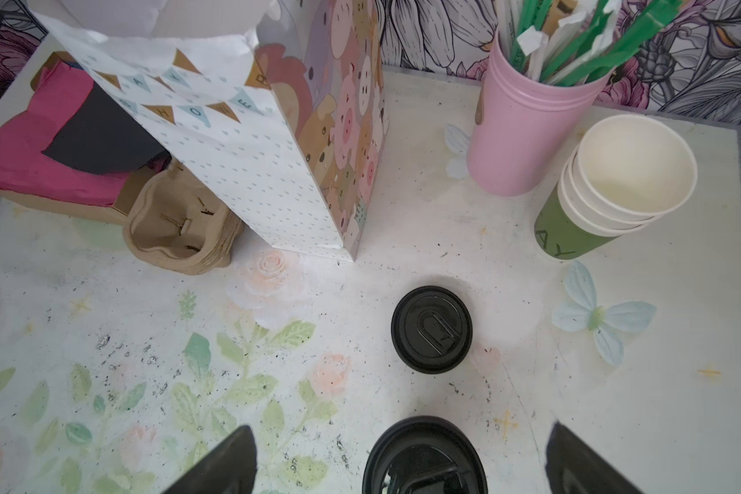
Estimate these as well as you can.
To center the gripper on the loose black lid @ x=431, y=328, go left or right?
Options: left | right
right

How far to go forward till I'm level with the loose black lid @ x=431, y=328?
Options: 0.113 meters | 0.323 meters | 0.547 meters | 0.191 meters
0.191 meters

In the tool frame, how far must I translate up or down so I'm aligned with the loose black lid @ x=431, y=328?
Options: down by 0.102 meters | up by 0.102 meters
down by 0.102 meters

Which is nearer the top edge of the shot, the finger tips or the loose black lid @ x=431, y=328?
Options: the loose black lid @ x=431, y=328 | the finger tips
the loose black lid @ x=431, y=328

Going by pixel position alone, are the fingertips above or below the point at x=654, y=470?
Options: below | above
above

